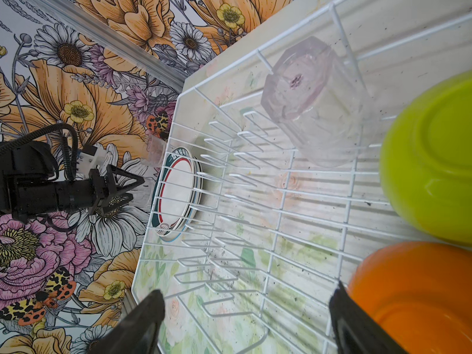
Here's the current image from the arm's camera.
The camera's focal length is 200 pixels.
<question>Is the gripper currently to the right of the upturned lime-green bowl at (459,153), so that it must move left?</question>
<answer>No.</answer>
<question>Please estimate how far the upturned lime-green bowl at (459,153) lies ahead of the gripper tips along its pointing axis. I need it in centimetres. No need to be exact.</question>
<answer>4 centimetres.</answer>
